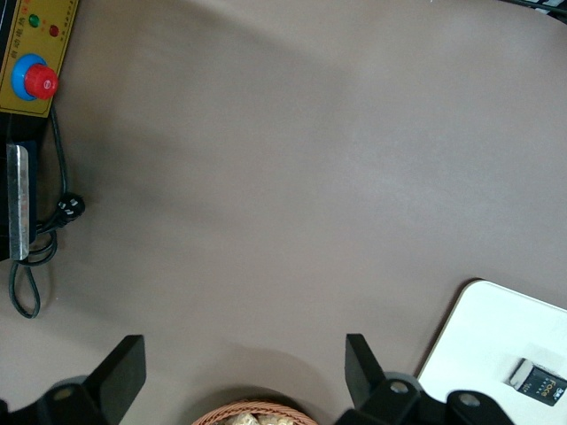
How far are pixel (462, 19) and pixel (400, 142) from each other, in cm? 18.2 centimeters
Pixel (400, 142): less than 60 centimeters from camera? Yes
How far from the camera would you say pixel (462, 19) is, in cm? 46.8 centimeters
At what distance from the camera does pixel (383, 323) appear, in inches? 21.5 inches
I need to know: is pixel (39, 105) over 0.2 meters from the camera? Yes
